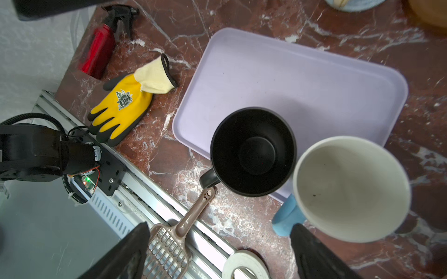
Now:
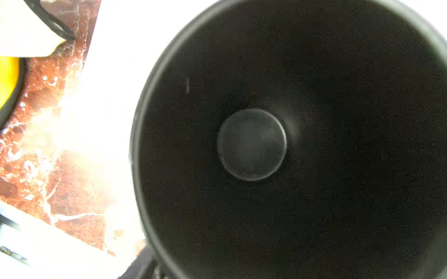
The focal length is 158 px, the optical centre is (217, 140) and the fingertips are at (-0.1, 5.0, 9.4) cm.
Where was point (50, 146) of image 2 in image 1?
[156, 135]
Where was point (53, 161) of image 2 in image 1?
[156, 143]
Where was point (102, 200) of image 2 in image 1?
[175, 167]
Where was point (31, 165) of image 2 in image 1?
[145, 144]
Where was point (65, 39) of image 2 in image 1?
[174, 86]
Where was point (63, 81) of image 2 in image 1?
[168, 105]
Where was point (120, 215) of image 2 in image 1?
[183, 176]
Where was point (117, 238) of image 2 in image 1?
[179, 188]
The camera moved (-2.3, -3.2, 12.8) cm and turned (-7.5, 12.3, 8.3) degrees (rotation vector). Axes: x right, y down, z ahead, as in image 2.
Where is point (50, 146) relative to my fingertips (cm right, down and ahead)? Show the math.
Match in image 1: (156, 135)
Lens distortion: small
With the camera's turn undone = (156, 135) rotated by (7.5, -12.3, -8.3) degrees = (110, 125)
Parallax in x = 110 − 50 = 60 px
Pixels from centre = 110 − 217 = -107 px
Depth = (focal length × move right − pixels from centre × move ahead) / parallax = (158 × (-2.3) − (-107) × 12.8) / 60 = (-363.4 − (-1369.6)) / 60 = 1006.2 / 60 = 16.8 cm
Right of the camera = (x − centre x) × depth / focal length = (50 − 217) × 16.8 / 158 = -17.8 cm
Down from the camera = (y − centre y) × depth / focal length = (146 − 140) × 16.8 / 158 = 0.6 cm
From the fingertips = (right, down, depth) − fingertips = (-17.8, 0.6, 16.8) − (-0.1, 5.0, 9.4) = (-17.7, -4.4, 7.4) cm
Between the fingers? no
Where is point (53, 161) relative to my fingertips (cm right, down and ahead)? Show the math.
Match in image 1: (156, 143)
Lens distortion: small
With the camera's turn undone = (156, 143) rotated by (7.5, -12.3, -8.3) degrees = (112, 134)
Parallax in x = 112 − 53 = 59 px
Pixels from centre = 112 − 217 = -105 px
Depth = (focal length × move right − pixels from centre × move ahead) / parallax = (158 × (-2.3) − (-105) × 12.8) / 59 = (-363.4 − (-1344)) / 59 = 980.6 / 59 = 16.6 cm
Right of the camera = (x − centre x) × depth / focal length = (53 − 217) × 16.6 / 158 = -17.2 cm
Down from the camera = (y − centre y) × depth / focal length = (161 − 140) × 16.6 / 158 = 2.2 cm
From the fingertips = (right, down, depth) − fingertips = (-17.2, 2.2, 16.6) − (-0.1, 5.0, 9.4) = (-17.1, -2.8, 7.2) cm
Between the fingers? no
